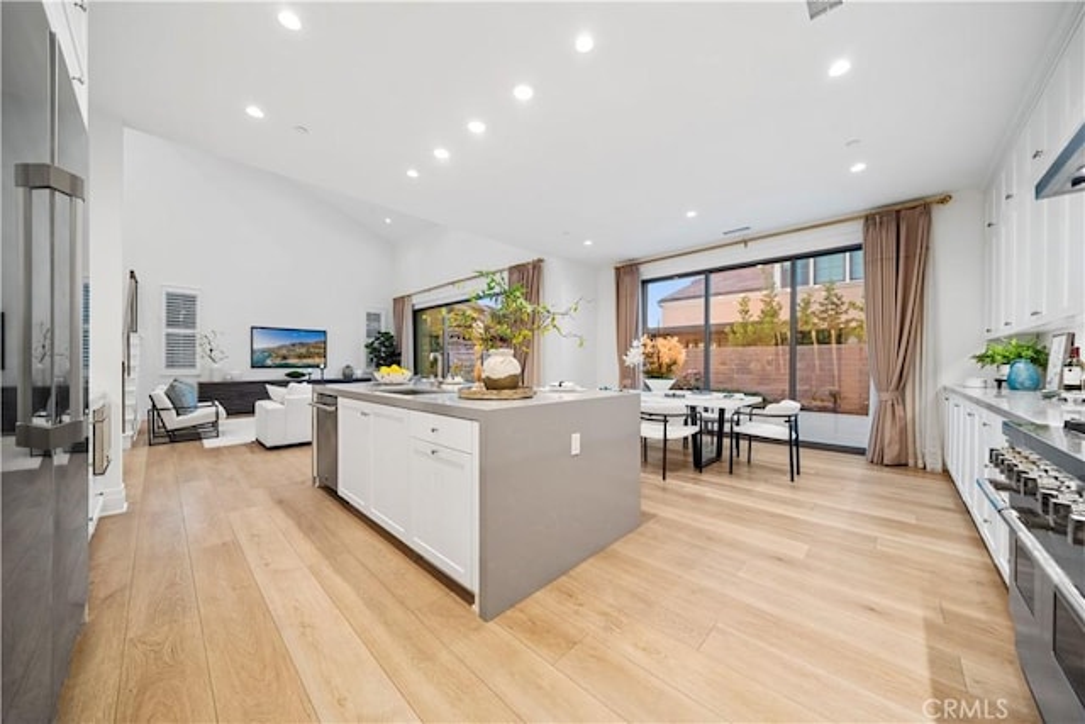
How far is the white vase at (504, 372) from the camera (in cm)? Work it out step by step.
Edge pixels: (501, 348), (501, 390)
True size ≈ 22.0 cm
Size in pixels = 390 - 348 = 42 px
Focal length ≈ 410 px
Distance = focal length * true size / size in pixels = 410 * 22.0 / 42 = 214.8 cm
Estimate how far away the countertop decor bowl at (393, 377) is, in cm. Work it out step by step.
Edge pixels: (373, 375), (412, 377)
True size ≈ 33.8 cm
Size in pixels = sqrt((412 - 373)^2 + (377 - 375)^2) = 39 px
Distance = focal length * true size / size in pixels = 410 * 33.8 / 39 = 355.3 cm
